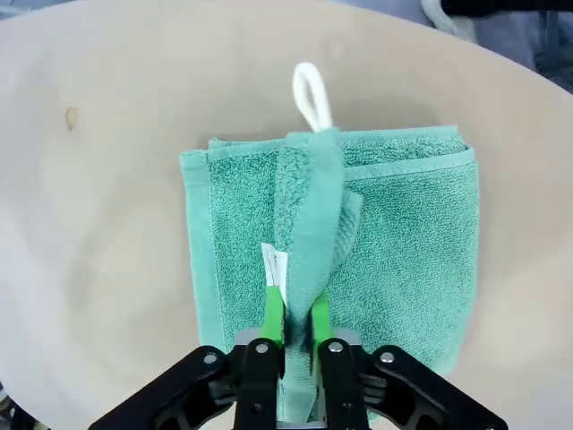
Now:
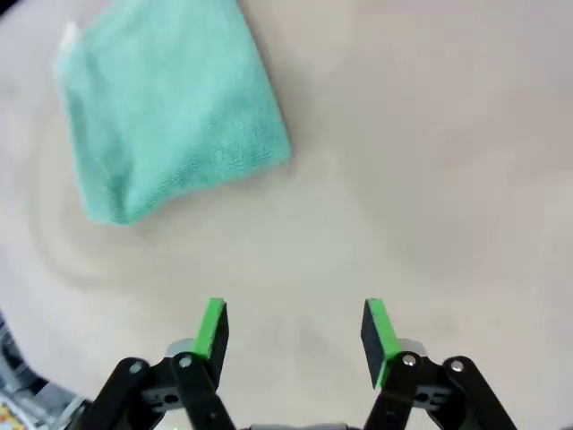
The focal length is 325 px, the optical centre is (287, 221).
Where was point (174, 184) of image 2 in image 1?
hidden
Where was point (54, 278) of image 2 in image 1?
[85, 363]
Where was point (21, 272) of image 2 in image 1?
[30, 332]
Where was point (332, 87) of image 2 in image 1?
[494, 321]
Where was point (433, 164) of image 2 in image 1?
[519, 375]
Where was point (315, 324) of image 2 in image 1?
out of view
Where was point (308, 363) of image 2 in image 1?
out of view
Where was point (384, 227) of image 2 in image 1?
hidden
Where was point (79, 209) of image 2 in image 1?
[162, 330]
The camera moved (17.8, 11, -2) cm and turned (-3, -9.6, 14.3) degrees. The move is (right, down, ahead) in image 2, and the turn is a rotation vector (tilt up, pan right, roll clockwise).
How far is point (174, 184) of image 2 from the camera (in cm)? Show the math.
Match in image 1: hidden, so can't triangulate
Depth by eye ~ 21.5 cm
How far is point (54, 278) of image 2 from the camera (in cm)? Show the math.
Match in image 1: (85, 363)
Lens distortion: too large to triangulate
Depth by eye ~ 34.5 cm
